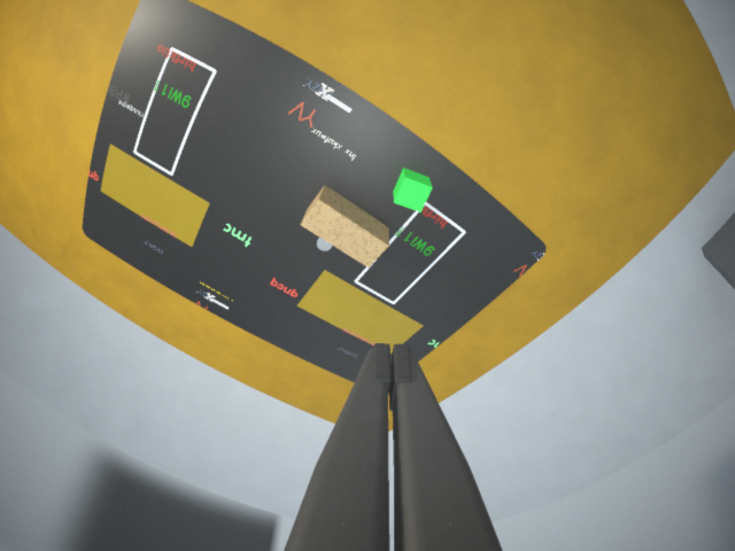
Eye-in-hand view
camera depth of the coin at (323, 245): 40.6cm
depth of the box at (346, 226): 34.7cm
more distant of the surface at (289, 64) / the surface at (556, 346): the surface at (556, 346)
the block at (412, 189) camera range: 33.1cm
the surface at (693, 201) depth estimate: 103.7cm
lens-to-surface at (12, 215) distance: 38.6cm
